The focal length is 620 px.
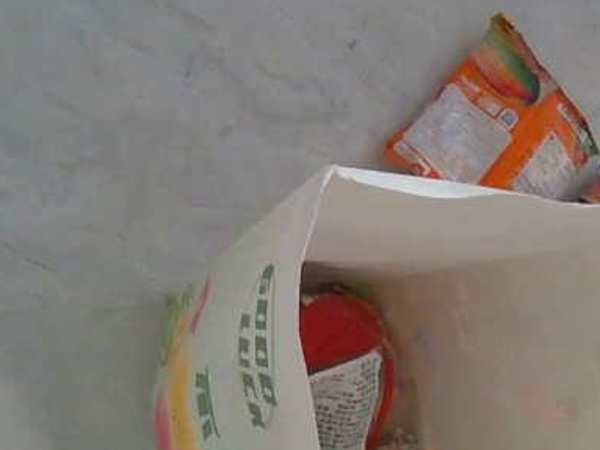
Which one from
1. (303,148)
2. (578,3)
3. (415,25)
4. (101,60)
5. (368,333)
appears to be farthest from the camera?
(578,3)

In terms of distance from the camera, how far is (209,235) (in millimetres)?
366

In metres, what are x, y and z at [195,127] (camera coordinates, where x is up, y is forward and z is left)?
(0.056, 0.376, 0.060)

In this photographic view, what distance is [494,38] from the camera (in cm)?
44.2

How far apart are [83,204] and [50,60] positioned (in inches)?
3.13

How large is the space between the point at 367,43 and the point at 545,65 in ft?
0.531

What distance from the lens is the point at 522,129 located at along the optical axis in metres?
0.424

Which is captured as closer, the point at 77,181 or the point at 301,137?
the point at 77,181

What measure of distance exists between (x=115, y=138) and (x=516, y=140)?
259mm

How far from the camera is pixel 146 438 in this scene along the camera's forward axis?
33.2 centimetres

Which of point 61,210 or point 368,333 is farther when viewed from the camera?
point 61,210

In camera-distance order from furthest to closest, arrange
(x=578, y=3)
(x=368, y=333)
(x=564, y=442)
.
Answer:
(x=578, y=3) → (x=368, y=333) → (x=564, y=442)

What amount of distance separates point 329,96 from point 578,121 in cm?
19.6

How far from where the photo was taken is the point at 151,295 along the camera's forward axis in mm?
348

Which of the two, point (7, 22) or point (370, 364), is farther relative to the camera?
point (7, 22)

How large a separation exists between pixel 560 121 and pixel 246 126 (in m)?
0.230

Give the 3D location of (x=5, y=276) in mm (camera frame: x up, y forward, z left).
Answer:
(-27, 326, 147)

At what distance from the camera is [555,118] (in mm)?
440

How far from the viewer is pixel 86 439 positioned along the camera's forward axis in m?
0.323

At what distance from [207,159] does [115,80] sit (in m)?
0.065

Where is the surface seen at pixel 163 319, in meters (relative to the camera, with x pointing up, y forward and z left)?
(-0.053, 0.348, 0.075)

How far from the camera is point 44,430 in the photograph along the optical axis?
1.040ft

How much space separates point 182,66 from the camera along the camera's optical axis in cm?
38.1
